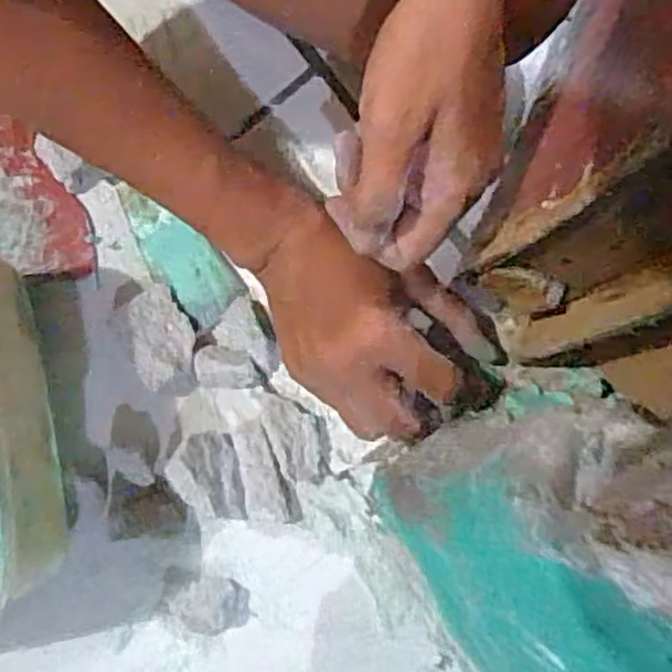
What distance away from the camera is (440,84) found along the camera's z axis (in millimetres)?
279

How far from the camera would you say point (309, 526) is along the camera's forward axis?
17.02 inches

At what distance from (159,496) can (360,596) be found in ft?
0.402

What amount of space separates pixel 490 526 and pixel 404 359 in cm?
12.9

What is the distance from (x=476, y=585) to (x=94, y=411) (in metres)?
0.229

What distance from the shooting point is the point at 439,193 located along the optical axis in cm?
30.2

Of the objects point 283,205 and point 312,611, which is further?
point 312,611

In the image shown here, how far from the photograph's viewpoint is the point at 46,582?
398mm

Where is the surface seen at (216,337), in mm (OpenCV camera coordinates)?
(-71, 0, 437)

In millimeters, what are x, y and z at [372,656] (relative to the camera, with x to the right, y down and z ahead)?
(17, 170, 430)

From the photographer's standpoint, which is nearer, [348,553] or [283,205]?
[283,205]

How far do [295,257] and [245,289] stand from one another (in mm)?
79

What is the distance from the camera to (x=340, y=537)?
43.3cm

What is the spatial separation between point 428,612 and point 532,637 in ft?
0.170

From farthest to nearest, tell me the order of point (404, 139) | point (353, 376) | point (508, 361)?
point (508, 361)
point (353, 376)
point (404, 139)

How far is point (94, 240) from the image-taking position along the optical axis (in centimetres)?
44.1

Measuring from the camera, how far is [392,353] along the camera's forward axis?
1.127 feet

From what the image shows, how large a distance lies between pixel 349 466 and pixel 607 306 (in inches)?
6.56

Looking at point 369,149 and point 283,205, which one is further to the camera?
point 283,205

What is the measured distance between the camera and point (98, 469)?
16.64 inches

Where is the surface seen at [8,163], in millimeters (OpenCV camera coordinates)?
(-207, -108, 439)

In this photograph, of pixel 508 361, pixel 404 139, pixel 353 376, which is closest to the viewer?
pixel 404 139

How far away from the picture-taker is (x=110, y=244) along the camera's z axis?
0.441 metres
